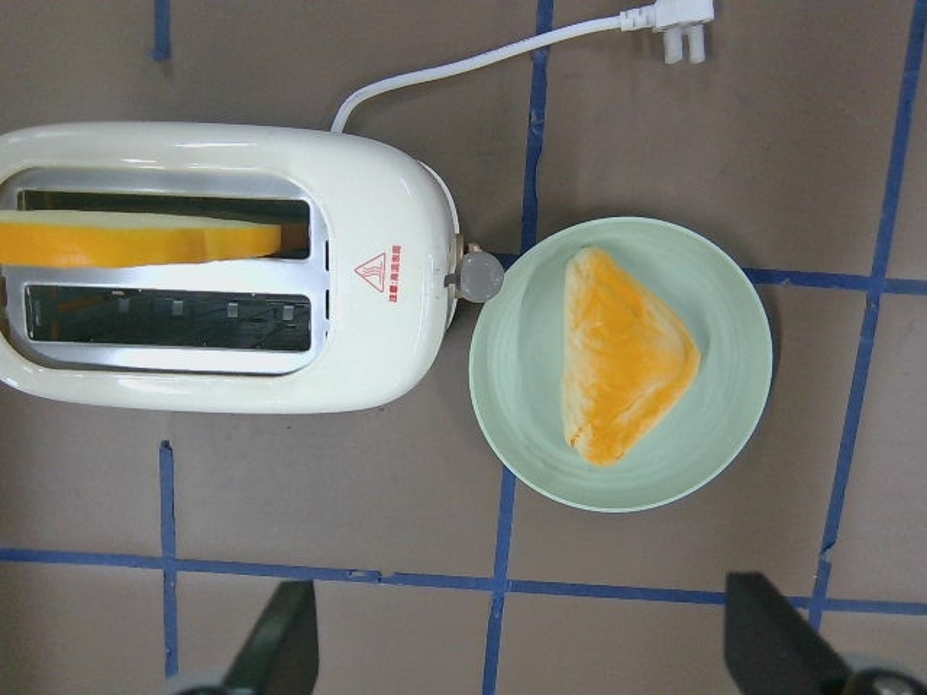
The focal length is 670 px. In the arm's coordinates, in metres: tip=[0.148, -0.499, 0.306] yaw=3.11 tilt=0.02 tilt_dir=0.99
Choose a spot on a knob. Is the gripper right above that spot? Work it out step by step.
Knob: at (481, 270)
Where the gripper would land: (489, 377)
Gap right in the image ≈ -0.005 m
Gap up in the image ≈ 0.074 m
Image right, in the arm's axes = (cos(yaw), sin(yaw)) = (cos(3.11), sin(3.11)) = (-1.000, 0.032)
Image up, in the arm's axes = (-sin(yaw), cos(yaw)) = (-0.032, -1.000)
Move = gap right × image right + gap up × image up = -0.005 × (-1.000, 0.032) + 0.074 × (-0.032, -1.000) = (0.003, -0.074) m
Target = tip + move = (0.148, -0.499) + (0.003, -0.074) = (0.151, -0.573) m
Length of the move = √(0.003² + (-0.074)²) = 0.074 m
Lined up (within 0.02 m)? 0.074 ≥ 0.02, so no
